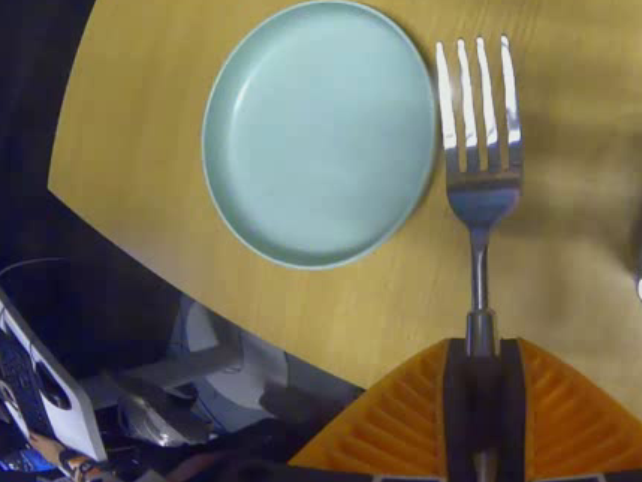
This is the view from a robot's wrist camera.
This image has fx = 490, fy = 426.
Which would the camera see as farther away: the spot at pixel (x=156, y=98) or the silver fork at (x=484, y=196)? The spot at pixel (x=156, y=98)
